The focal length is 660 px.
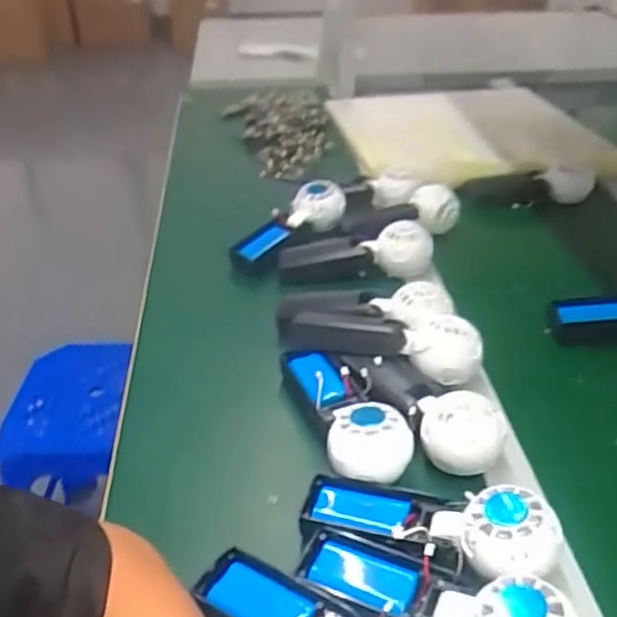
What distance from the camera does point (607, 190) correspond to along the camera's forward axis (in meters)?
0.899

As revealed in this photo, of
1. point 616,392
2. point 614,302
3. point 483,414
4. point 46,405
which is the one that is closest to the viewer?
point 483,414

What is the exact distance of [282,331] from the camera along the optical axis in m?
0.642

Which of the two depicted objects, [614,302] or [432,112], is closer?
[614,302]

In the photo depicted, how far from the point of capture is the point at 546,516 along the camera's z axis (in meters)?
0.419

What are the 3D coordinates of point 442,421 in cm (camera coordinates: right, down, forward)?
(10.3, 8.7, 51.1)

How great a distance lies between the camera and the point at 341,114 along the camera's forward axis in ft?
4.008

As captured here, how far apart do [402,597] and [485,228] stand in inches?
22.78

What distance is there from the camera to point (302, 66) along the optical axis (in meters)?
1.516

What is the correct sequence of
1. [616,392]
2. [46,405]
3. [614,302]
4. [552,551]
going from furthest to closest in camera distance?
[46,405] > [614,302] > [616,392] > [552,551]

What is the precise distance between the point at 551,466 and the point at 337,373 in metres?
0.197

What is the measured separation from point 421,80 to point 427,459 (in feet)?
3.513

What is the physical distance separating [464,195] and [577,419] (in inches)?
16.12

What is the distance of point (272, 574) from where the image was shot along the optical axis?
43.0 cm

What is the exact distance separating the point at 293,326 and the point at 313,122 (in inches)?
22.57

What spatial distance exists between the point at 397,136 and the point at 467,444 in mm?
851

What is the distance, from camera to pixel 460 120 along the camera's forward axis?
46.04 inches

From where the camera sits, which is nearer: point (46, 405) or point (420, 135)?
point (46, 405)

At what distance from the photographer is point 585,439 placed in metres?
0.567

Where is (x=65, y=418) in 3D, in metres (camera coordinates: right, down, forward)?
(-0.375, 0.169, 1.019)

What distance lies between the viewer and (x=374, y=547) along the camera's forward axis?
0.443 meters

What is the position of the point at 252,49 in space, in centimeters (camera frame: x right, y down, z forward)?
(-12.9, -59.3, 151.9)

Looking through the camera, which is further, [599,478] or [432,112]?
[432,112]
